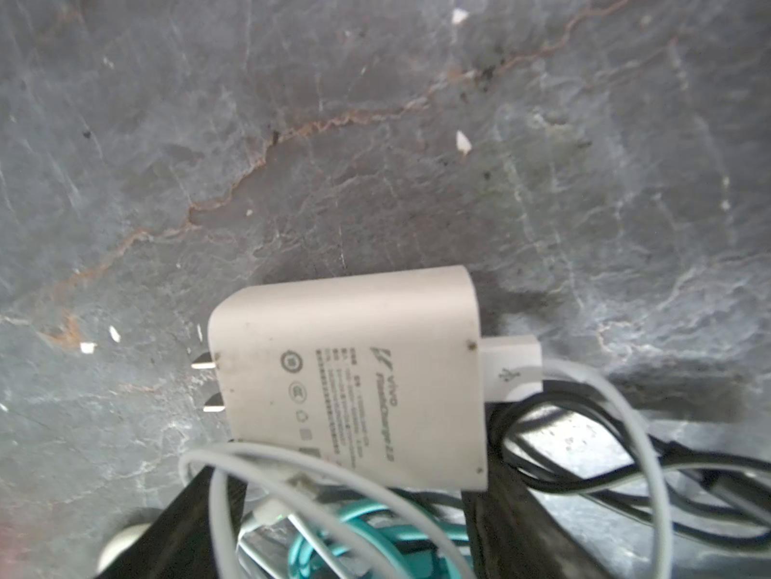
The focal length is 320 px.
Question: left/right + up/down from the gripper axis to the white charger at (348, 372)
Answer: left 0.1 centimetres, then up 4.1 centimetres

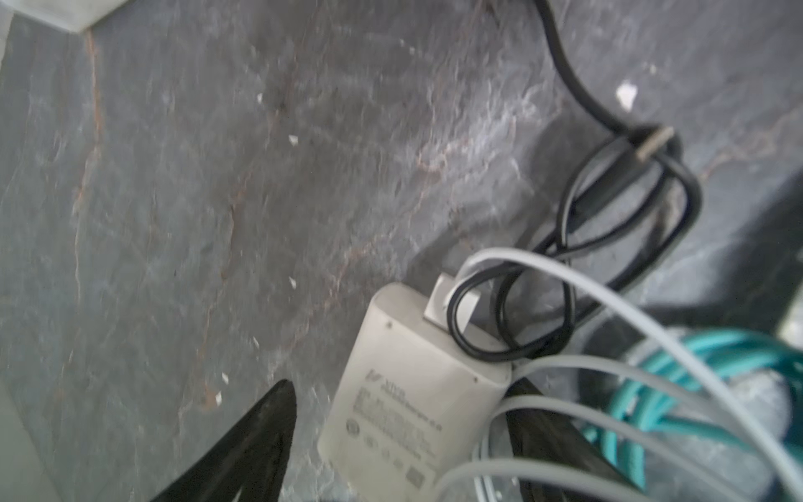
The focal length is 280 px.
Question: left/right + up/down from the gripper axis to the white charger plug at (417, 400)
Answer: right 0.5 centimetres, then up 1.0 centimetres

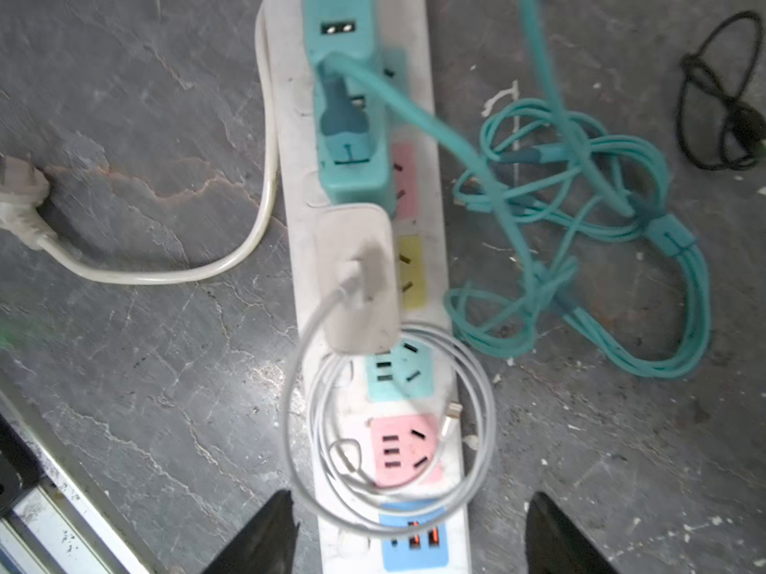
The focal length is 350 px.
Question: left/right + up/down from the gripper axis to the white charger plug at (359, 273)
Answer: left 1.6 centimetres, then up 4.8 centimetres

